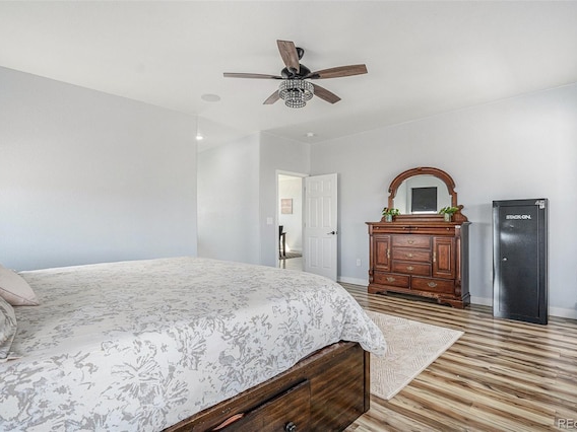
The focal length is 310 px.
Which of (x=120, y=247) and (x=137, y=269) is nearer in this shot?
(x=137, y=269)

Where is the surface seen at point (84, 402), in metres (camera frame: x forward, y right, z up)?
(0.86, -0.54, -0.50)

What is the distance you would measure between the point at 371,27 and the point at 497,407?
2.70m

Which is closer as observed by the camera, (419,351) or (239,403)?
(239,403)

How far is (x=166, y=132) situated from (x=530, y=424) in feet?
14.8

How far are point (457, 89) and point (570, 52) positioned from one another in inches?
39.2

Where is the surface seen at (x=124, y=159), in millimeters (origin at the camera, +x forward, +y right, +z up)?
(3834, -1966, 678)

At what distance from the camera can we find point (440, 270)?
13.1ft

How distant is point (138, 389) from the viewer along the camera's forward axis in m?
0.95

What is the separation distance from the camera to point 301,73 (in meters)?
2.73

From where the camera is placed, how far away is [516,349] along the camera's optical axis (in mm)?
2597

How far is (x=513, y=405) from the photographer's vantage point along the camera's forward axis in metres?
1.82

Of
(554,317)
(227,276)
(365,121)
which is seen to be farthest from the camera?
(365,121)

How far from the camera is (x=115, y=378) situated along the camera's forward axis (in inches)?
36.1

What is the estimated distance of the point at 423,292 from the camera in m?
4.14

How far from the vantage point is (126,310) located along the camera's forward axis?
1215mm

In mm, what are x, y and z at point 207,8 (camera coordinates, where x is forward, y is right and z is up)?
(2215, -563, 1456)

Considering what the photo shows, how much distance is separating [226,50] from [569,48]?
9.75 feet

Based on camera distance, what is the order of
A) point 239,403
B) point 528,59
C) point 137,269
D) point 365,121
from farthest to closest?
point 365,121, point 528,59, point 137,269, point 239,403

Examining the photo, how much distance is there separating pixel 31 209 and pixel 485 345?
14.8 feet

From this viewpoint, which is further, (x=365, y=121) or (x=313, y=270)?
(x=313, y=270)

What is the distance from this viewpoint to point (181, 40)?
2.60m

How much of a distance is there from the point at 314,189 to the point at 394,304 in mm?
2668
